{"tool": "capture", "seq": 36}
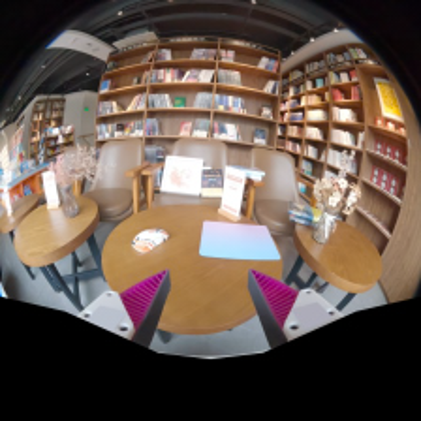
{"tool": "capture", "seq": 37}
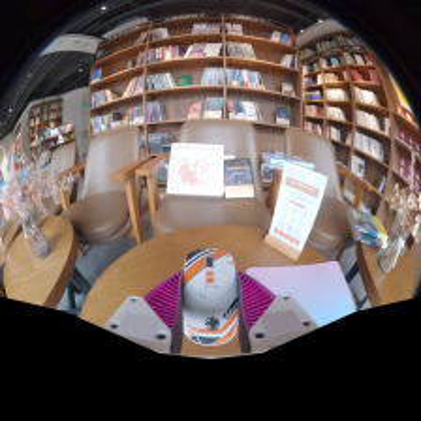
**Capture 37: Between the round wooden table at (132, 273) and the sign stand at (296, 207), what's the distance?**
roughly 38.7 centimetres

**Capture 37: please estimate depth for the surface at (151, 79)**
roughly 123.5 centimetres

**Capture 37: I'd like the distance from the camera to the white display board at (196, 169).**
roughly 83.8 centimetres

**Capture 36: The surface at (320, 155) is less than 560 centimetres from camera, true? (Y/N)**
Y

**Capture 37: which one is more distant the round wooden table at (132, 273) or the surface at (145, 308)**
the round wooden table at (132, 273)

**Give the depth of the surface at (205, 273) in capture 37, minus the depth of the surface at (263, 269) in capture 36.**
-30.8 centimetres

